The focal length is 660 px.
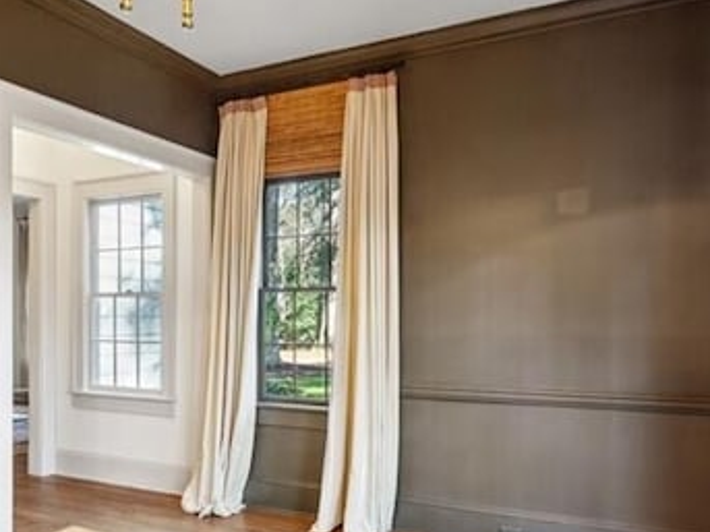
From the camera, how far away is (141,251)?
536 cm

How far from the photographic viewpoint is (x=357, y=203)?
4133mm

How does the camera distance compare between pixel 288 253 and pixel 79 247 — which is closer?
pixel 288 253

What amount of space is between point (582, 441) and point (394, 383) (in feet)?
3.57

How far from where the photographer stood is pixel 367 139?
416 centimetres

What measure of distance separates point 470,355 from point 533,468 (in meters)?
0.73

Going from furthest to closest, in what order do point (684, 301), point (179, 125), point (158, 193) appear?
point (158, 193) → point (179, 125) → point (684, 301)

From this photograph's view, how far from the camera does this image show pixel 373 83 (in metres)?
4.21

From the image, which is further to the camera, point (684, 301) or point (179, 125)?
point (179, 125)

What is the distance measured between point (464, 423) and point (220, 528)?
5.45 ft

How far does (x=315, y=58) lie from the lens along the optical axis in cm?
447

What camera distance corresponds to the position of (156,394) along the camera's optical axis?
507 cm

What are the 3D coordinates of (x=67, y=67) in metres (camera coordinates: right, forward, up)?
(-1.54, 3.57, 1.05)

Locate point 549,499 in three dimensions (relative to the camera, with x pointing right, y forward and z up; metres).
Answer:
(1.08, 3.66, -1.31)

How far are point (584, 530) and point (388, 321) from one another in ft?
5.20

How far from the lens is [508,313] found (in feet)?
12.6

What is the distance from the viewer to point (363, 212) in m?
4.08

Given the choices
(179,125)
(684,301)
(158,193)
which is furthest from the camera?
(158,193)

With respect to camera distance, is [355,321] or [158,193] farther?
[158,193]

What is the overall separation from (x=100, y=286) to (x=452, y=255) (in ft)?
10.3

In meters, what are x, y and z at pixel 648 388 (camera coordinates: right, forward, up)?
(1.52, 3.50, -0.65)

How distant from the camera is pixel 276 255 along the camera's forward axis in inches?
184

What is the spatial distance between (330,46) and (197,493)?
10.1 feet
